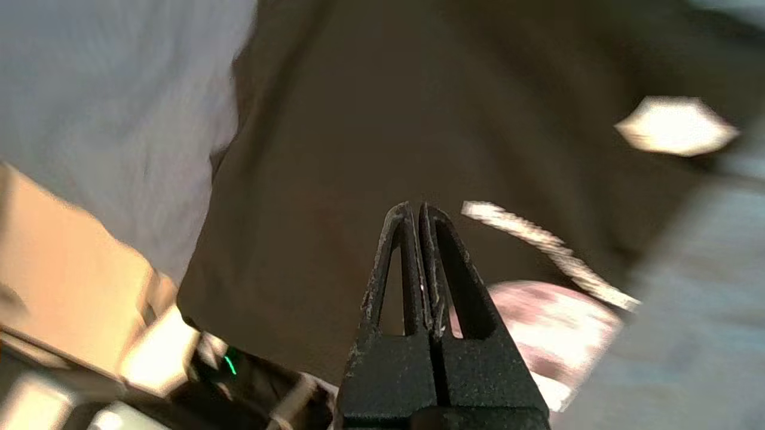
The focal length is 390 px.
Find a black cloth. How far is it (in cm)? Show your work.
Location: (444, 102)
Opposite edges: (213, 191), (691, 191)
Span in pixels = 691 - 213 = 478 px
Physical span ≈ 29.3 cm
Depth = focal length * physical span / span in pixels = 390 * 29.3 / 478 = 23.9 cm
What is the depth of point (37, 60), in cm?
27.3
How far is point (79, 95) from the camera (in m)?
0.274
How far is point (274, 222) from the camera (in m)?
0.258
